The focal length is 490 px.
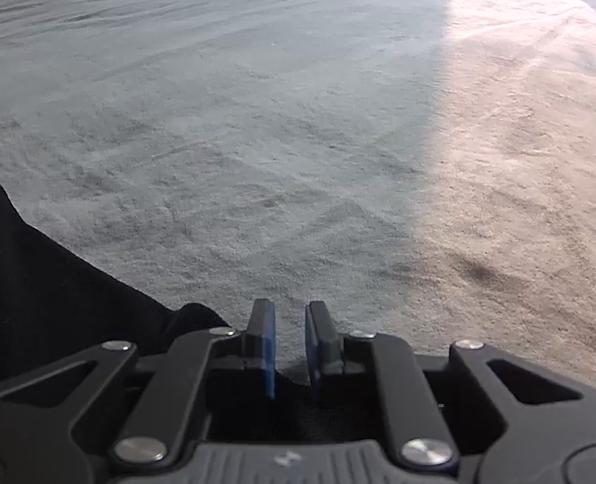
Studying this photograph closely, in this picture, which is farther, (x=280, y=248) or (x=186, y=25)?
(x=186, y=25)

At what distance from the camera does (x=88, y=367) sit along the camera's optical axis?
8.6cm

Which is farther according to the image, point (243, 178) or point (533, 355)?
point (243, 178)

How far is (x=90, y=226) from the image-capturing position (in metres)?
0.228

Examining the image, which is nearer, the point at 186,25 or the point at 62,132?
the point at 62,132

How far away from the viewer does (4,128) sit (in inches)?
12.57

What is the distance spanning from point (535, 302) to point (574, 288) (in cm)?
2.2

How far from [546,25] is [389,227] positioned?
1.614ft

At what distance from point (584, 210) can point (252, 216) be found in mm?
174

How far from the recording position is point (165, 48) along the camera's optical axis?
1.464 feet

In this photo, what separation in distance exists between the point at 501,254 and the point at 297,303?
0.094 m

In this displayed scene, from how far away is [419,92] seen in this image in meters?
0.350

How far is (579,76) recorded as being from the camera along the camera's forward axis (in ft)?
1.267

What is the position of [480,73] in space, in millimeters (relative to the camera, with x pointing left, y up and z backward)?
(-159, 141, -382)

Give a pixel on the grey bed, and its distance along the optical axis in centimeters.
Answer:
(346,123), 30.9 centimeters

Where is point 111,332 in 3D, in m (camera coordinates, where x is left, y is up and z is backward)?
(0.063, -0.032, -0.157)

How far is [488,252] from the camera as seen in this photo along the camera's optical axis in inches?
8.13

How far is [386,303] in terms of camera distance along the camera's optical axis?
0.615 ft
